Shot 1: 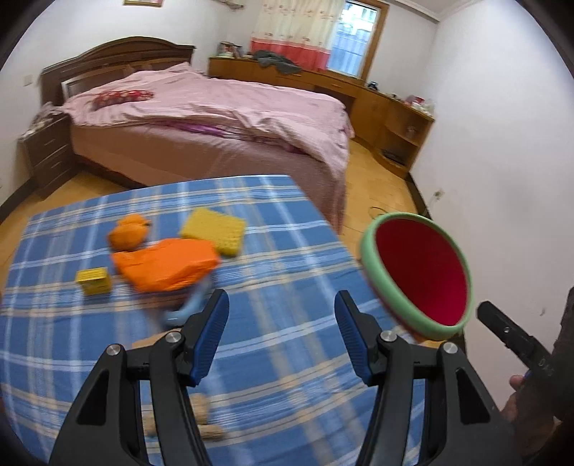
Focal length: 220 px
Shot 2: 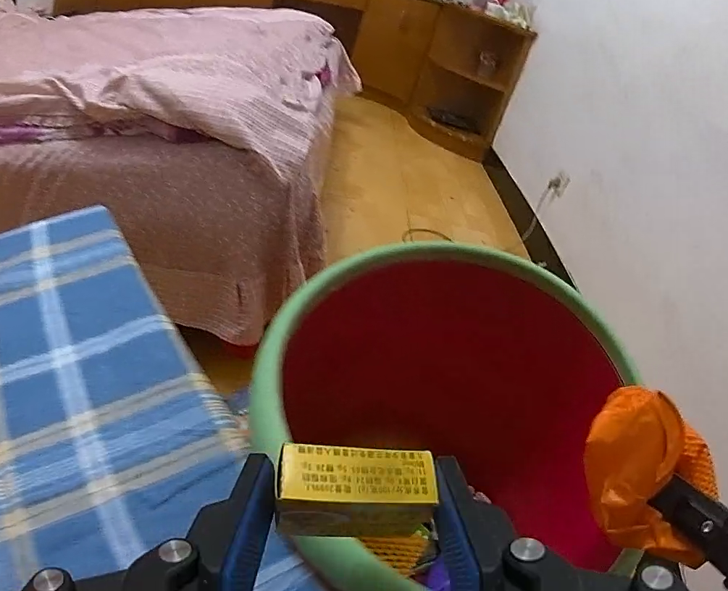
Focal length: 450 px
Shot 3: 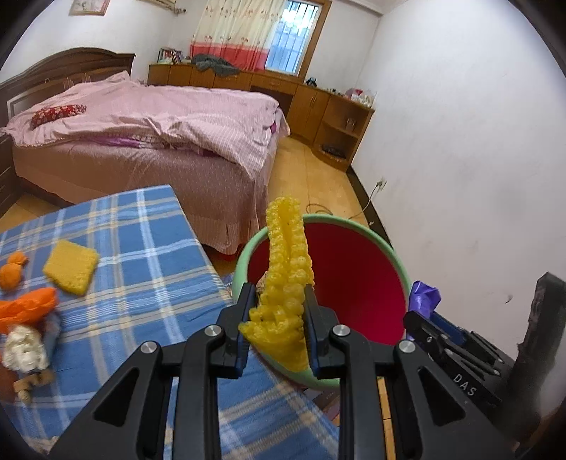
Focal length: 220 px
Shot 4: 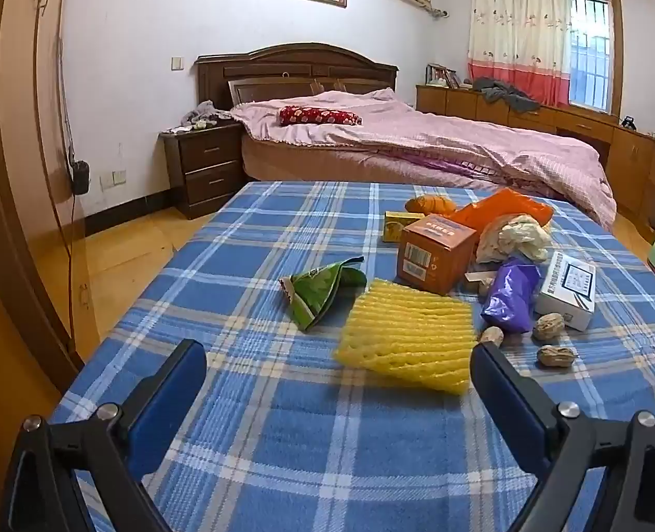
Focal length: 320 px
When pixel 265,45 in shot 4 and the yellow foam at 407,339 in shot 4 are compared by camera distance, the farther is pixel 265,45 in shot 4.
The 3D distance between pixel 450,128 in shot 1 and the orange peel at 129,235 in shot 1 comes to 2.184 meters.
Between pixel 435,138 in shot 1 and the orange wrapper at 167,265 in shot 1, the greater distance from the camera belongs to pixel 435,138 in shot 1.
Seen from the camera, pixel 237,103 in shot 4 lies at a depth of 1.855 meters.
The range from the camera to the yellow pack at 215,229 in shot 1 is 0.274 meters.
